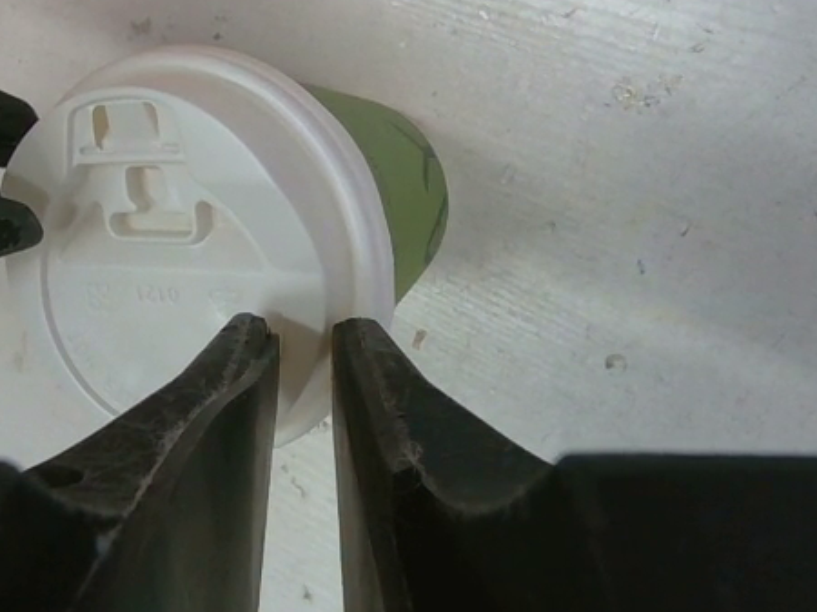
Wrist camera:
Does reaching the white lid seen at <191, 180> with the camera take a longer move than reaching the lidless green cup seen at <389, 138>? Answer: No.
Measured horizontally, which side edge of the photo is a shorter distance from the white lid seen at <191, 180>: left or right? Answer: Left.
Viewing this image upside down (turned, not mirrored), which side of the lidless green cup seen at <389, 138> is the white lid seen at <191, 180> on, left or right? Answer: Right.
